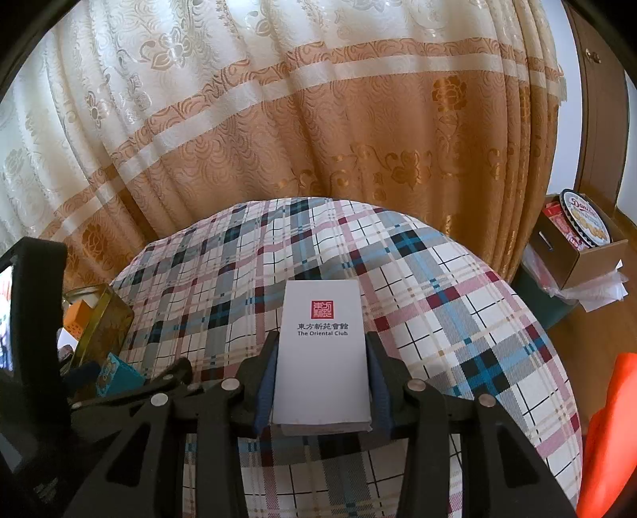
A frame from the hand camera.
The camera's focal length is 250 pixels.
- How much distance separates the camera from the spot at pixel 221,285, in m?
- ~0.214 m.
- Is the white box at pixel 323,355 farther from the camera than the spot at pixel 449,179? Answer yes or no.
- No.
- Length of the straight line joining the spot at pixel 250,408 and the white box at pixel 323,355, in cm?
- ~4.3 cm.
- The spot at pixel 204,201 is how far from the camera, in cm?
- ~33.9 cm.
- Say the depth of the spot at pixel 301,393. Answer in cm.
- ~9.2 cm.
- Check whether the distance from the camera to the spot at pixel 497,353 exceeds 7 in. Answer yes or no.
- No.
